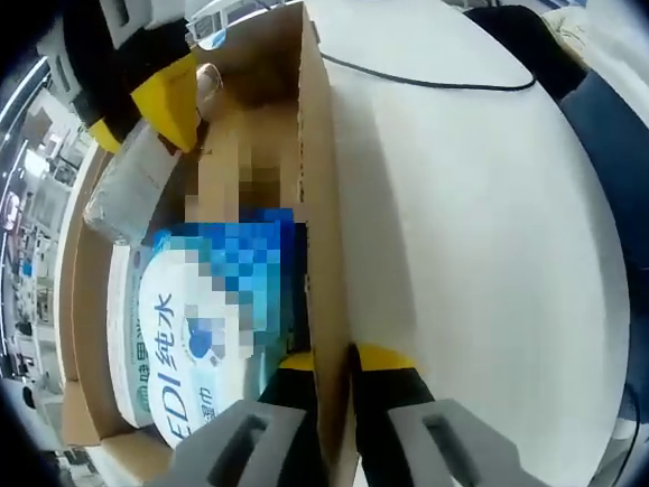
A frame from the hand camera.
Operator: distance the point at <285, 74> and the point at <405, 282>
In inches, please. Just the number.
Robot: 7.2
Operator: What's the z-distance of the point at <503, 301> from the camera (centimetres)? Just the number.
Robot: 10.6
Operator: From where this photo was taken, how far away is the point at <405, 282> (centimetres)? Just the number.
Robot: 12.6
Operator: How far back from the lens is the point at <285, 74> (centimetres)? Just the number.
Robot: 15.8
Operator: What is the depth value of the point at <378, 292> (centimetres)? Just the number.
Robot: 12.8
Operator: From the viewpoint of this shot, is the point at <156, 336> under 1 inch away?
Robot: no
